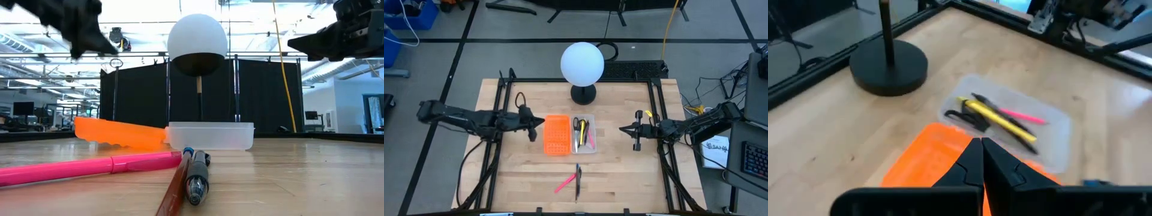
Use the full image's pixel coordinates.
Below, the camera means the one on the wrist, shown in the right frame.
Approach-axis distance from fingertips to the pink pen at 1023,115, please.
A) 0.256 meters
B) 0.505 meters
A)
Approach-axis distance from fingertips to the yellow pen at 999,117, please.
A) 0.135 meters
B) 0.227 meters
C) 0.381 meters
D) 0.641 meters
B)
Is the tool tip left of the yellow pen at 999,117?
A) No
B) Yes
B)
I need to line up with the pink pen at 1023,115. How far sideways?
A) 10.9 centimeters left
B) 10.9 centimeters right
B)
